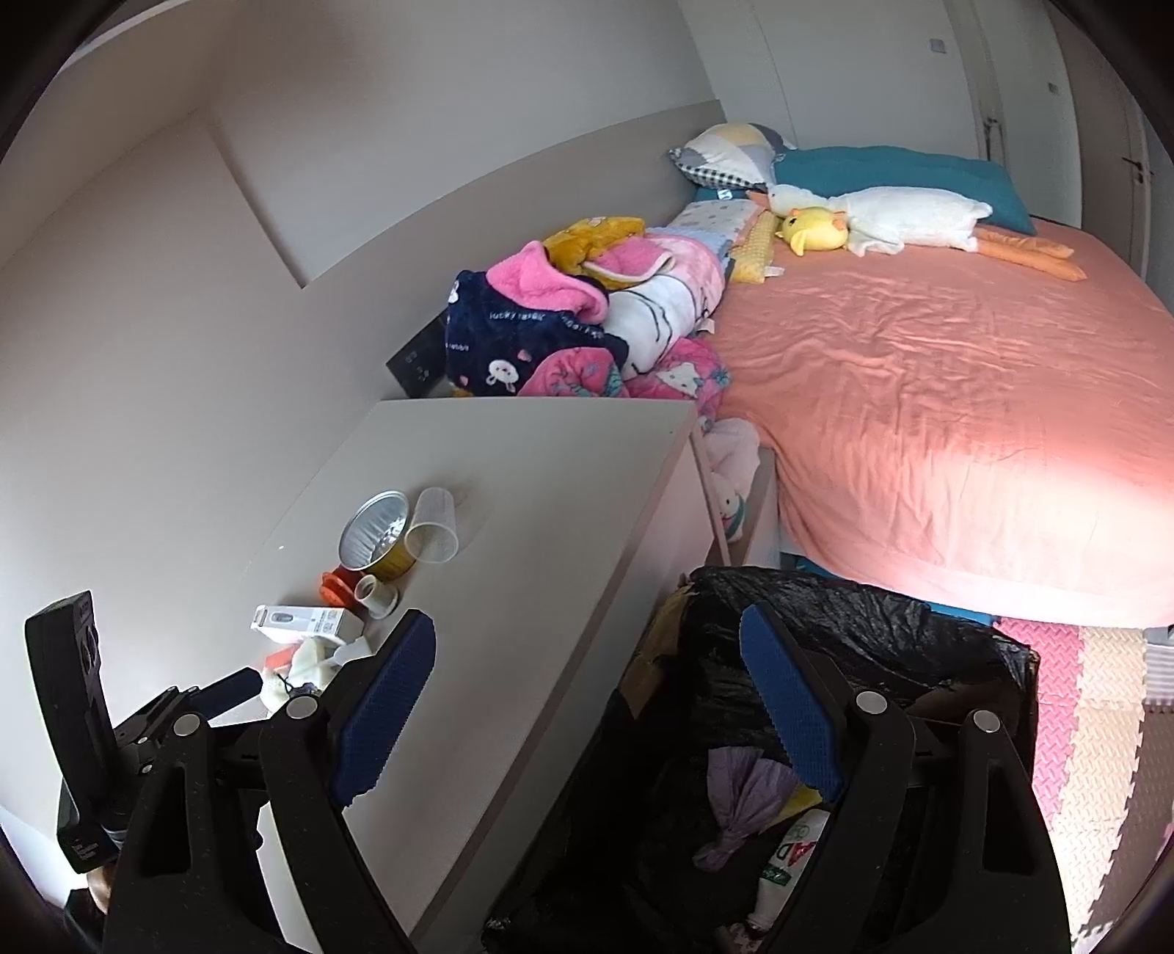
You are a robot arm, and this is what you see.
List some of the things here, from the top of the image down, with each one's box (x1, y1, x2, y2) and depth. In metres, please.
- yellow plush toy: [776, 207, 848, 256], 1.006 m
- navy blue blanket: [445, 271, 628, 396], 0.606 m
- clear plastic cup: [404, 487, 459, 564], 0.373 m
- metal foil bowl: [338, 491, 415, 580], 0.388 m
- white small box: [251, 605, 363, 646], 0.327 m
- purple plastic bag: [693, 746, 798, 873], 0.364 m

